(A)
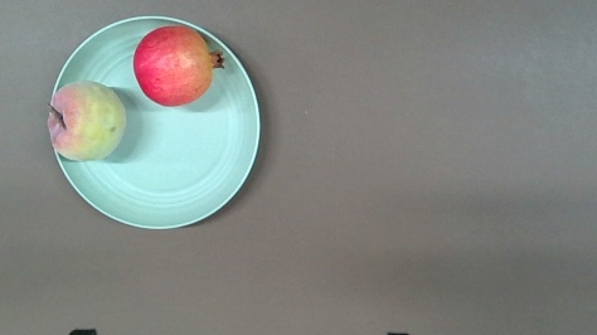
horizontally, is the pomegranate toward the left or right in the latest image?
left
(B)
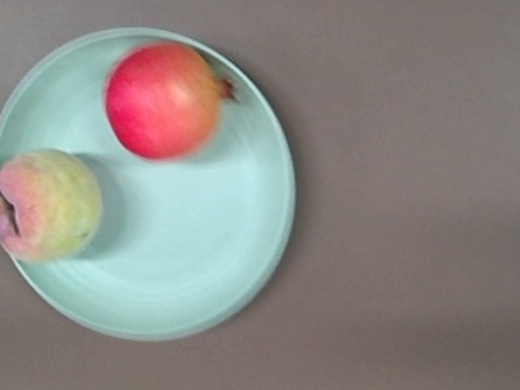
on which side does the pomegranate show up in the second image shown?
left
